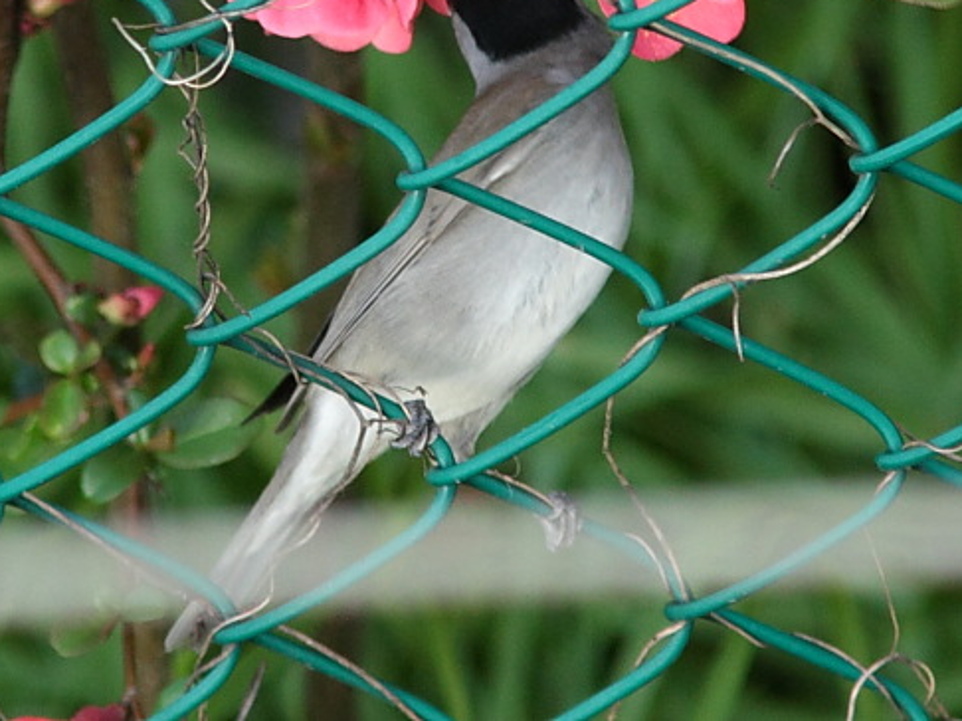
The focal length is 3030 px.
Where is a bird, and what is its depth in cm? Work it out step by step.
Pixel: (458, 266)
Opposite edges: (196, 646), (588, 16)
Apparent size = sqrt((588 - 196)^2 + (646 - 16)^2) = 742 px
Real size ≈ 13.8 cm
Distance from the camera = focal length * real size / apparent size = 3030 * 13.8 / 742 = 56.4 cm
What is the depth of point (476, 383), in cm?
56.2
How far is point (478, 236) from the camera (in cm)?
55.7
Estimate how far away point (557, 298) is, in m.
0.54
